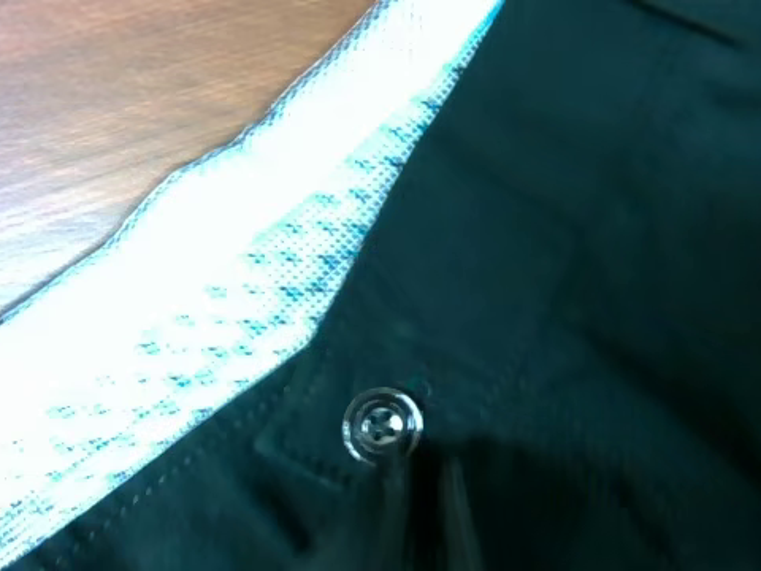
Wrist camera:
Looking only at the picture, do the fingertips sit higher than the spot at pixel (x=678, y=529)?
Yes.
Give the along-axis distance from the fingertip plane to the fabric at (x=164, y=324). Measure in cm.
2.5 cm more.
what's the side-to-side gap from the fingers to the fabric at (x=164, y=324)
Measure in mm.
Something like 57 mm to the left.
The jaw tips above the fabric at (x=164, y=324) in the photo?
No.
